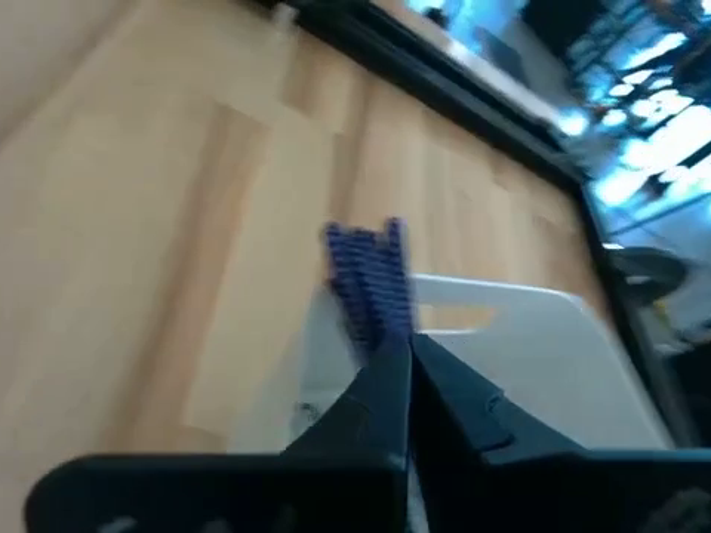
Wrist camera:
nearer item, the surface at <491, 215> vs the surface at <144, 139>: the surface at <144, 139>
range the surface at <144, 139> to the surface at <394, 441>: 0.21m
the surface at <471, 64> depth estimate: 0.48m
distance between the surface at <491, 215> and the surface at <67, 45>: 0.28m
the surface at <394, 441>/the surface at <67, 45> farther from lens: the surface at <67, 45>
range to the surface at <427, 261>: 0.29m
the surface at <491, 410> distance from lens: 0.07m
